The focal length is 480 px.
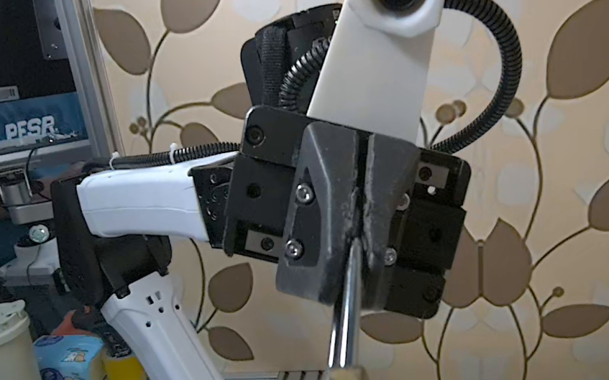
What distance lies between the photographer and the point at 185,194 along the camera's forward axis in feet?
1.19

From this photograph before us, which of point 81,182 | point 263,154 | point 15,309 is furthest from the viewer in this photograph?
point 15,309

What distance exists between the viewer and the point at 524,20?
0.62 metres

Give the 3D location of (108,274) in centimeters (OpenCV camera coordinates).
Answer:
(-18.4, 7.6, 47.5)

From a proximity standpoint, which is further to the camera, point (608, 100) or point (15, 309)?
point (15, 309)

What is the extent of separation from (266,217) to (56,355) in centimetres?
82.6

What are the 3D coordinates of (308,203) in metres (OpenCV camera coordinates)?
(0.003, 0.005, 0.187)

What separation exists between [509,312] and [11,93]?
86.5 centimetres

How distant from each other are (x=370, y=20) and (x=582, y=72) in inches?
22.57

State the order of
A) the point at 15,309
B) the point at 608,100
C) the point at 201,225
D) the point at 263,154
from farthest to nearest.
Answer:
the point at 15,309
the point at 608,100
the point at 201,225
the point at 263,154

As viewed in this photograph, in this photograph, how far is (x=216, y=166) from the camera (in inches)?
13.33

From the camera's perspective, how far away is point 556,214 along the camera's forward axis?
68.5 centimetres

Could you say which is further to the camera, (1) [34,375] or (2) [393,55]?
(1) [34,375]

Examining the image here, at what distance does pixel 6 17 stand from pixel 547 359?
39.23 inches

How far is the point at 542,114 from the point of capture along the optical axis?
0.65 m

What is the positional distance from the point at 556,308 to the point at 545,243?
0.347ft

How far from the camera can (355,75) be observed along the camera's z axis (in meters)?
0.19

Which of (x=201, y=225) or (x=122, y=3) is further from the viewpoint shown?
(x=122, y=3)

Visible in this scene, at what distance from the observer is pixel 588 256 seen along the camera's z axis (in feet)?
2.28

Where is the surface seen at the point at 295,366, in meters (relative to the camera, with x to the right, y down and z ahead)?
(-0.011, 0.290, 0.839)

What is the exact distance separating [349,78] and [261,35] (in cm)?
12.2

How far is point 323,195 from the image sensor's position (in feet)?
0.53

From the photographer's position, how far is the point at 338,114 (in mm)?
195
